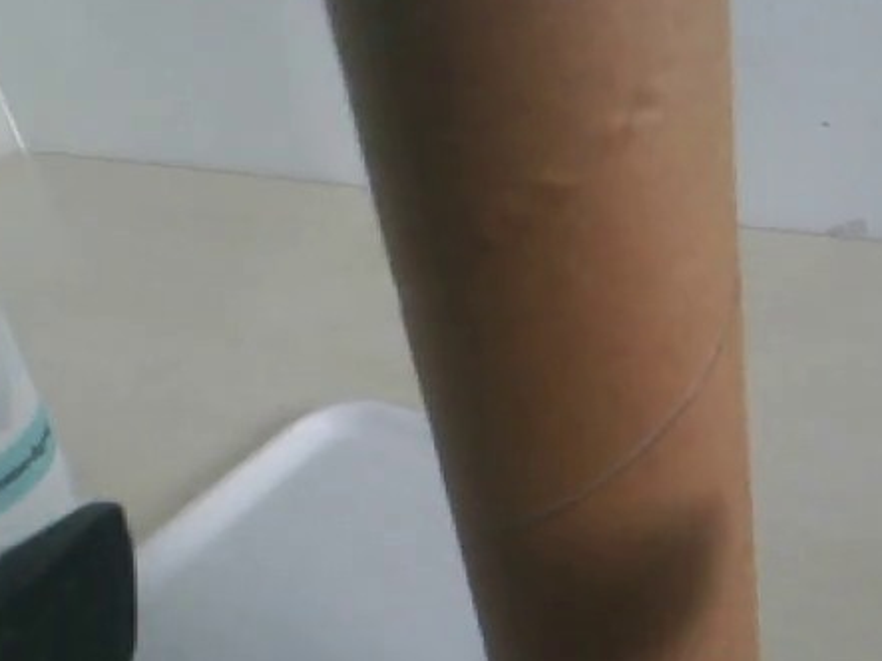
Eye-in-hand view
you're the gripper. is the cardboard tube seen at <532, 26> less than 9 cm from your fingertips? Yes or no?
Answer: Yes
